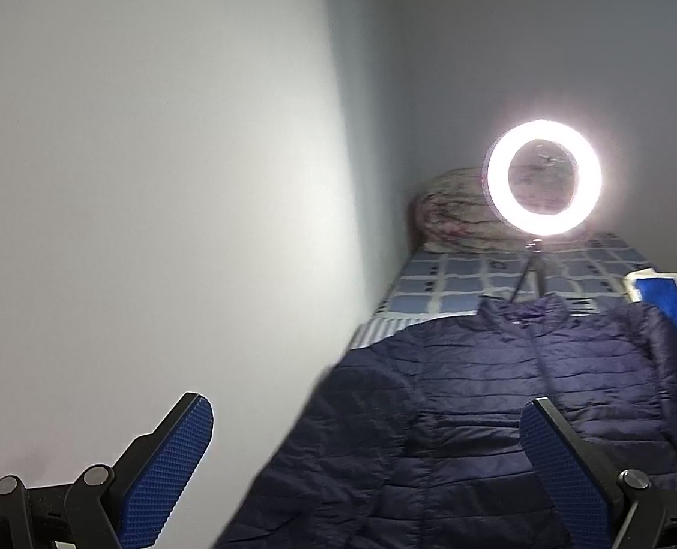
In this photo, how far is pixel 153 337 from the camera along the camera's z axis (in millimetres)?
328

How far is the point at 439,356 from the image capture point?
2.330 ft

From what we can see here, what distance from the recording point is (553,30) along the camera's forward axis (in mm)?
1349

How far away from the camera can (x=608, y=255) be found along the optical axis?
1.220 meters

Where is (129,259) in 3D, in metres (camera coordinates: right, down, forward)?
(-0.193, -0.017, 0.303)

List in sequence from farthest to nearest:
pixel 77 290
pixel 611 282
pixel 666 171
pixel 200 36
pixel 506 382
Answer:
pixel 666 171 → pixel 611 282 → pixel 506 382 → pixel 200 36 → pixel 77 290

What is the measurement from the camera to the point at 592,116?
1453 millimetres

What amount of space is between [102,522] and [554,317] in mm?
893

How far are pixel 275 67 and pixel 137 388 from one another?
503 millimetres

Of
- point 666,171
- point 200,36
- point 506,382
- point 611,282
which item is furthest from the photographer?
point 666,171

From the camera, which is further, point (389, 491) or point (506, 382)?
point (506, 382)

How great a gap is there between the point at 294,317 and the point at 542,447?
0.533 meters

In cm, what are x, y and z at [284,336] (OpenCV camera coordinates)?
(-8.6, 9.7, 57.2)

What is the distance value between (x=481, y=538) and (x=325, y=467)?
0.775ft

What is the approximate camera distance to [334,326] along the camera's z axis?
2.485 ft

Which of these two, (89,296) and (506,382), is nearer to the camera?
(89,296)

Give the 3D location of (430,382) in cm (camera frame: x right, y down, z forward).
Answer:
(16.5, 19.5, 63.3)

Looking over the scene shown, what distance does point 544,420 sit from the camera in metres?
0.087

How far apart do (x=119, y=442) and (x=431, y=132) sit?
178.0 centimetres

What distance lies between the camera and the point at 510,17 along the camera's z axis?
139.3cm

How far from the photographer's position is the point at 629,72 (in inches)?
51.01

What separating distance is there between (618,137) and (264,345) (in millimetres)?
1987

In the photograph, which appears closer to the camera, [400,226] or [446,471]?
[446,471]
